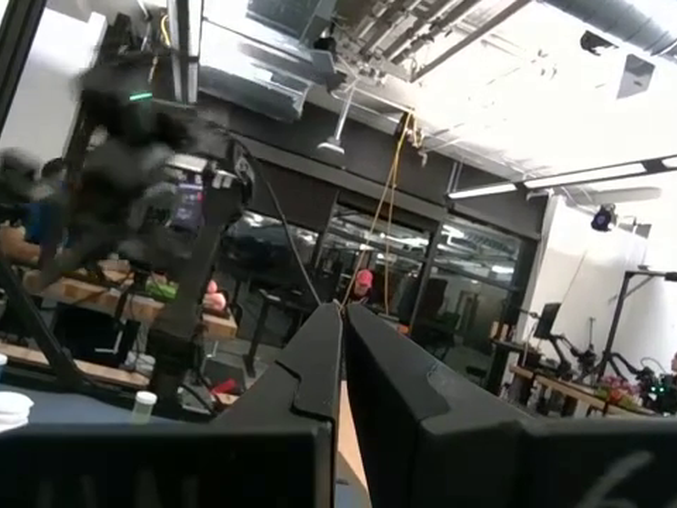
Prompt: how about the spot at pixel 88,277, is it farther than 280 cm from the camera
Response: nope

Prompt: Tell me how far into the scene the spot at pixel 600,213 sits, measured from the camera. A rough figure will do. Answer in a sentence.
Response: Relative to the camera, the spot at pixel 600,213 sits at a depth of 490 cm.

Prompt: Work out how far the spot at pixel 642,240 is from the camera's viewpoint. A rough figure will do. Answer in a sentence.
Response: In this image, the depth of the spot at pixel 642,240 is roughly 476 cm.

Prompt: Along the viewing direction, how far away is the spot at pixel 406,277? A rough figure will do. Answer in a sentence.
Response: The spot at pixel 406,277 appears at a camera distance of 475 cm.

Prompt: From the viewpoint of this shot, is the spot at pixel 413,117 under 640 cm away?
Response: yep

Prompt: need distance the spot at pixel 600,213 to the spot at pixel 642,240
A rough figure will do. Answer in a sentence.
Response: The direct distance between the spot at pixel 600,213 and the spot at pixel 642,240 works out to 46 cm.

